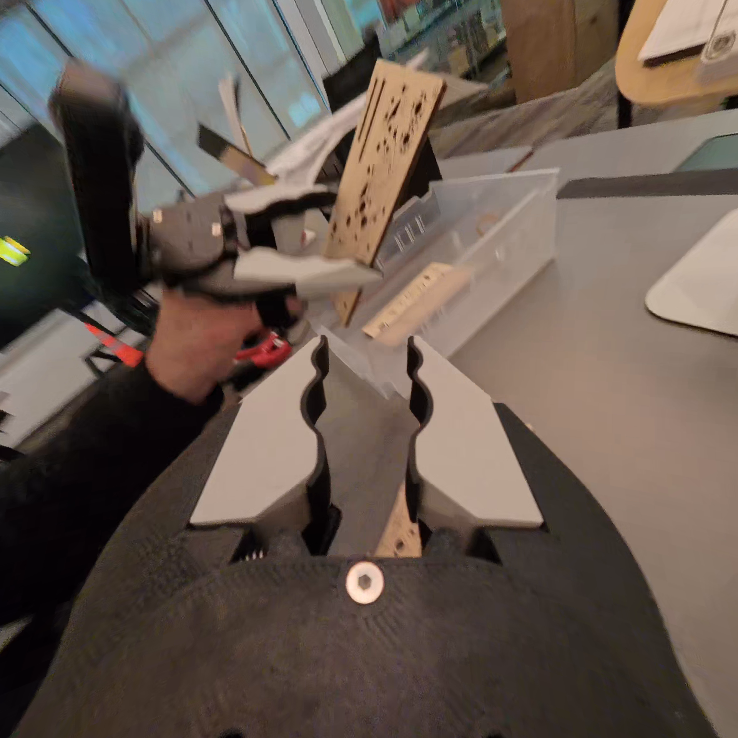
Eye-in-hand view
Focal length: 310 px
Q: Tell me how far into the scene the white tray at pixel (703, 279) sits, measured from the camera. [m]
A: About 0.276 meters from the camera.
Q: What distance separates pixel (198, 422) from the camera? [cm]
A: Its depth is about 29.9 centimeters.
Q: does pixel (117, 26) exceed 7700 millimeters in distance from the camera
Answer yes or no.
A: no
